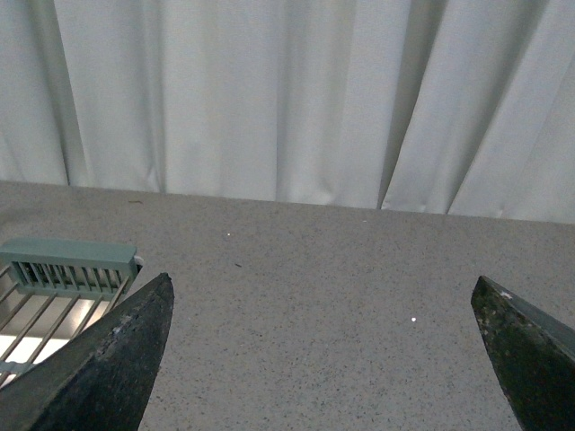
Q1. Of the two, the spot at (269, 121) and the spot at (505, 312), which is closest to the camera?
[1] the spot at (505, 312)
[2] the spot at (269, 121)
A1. 1

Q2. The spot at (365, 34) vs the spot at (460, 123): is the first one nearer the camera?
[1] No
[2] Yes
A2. 2

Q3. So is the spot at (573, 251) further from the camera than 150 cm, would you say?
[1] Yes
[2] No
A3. 2

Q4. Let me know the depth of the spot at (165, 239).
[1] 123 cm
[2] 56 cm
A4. 2

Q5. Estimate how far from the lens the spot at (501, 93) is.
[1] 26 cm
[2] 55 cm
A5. 2

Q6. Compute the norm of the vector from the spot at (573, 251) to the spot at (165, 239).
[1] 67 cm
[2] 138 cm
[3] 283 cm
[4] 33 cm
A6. 1

